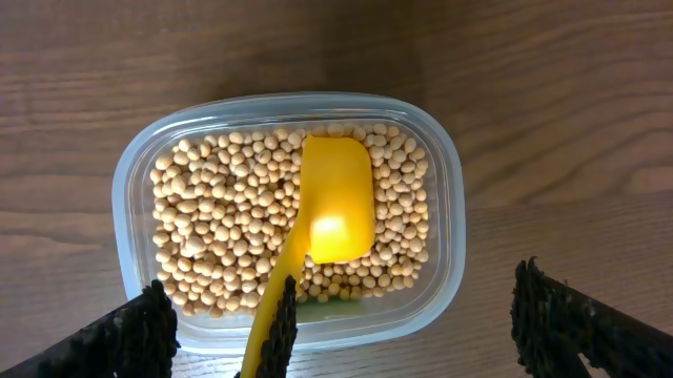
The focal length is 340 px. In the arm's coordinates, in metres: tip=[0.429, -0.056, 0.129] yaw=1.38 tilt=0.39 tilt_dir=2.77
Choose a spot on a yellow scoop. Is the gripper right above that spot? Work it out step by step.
Yellow scoop: pixel (332, 229)
Going straight down, the gripper lands at: (323, 257)
Offset right in the image ≈ 0.003 m
Offset up in the image ≈ 0.014 m
Image right, in the arm's axes = (cos(yaw), sin(yaw)) = (cos(1.38), sin(1.38)) = (0.190, 0.982)
Image up, in the arm's axes = (-sin(yaw), cos(yaw)) = (-0.982, 0.190)
Move = offset right × image right + offset up × image up = 0.003 × (0.190, 0.982) + 0.014 × (-0.982, 0.190) = (-0.013, 0.006) m
New position = tip + move = (0.429, -0.056) + (-0.013, 0.006) = (0.416, -0.050) m
Length of the move = √((-0.013)² + 0.006²) = 0.014 m
Lined up (within 0.02 m)? 0.014 < 0.02, so yes
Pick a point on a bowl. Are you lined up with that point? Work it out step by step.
Bowl: pixel (347, 323)
Going straight down, the gripper lands at: (323, 257)
Offset right in the image ≈ 0.012 m
Offset up in the image ≈ -0.034 m
Image right, in the arm's axes = (cos(yaw), sin(yaw)) = (cos(1.38), sin(1.38)) = (0.190, 0.982)
Image up, in the arm's axes = (-sin(yaw), cos(yaw)) = (-0.982, 0.190)
Move = offset right × image right + offset up × image up = 0.012 × (0.190, 0.982) + (-0.034) × (-0.982, 0.190) = (0.036, 0.005) m
New position = tip + move = (0.429, -0.056) + (0.036, 0.005) = (0.465, -0.051) m
Length of the move = √(0.036² + 0.005²) = 0.036 m
Lined up (within 0.02 m)? 0.036 ≥ 0.02, so no
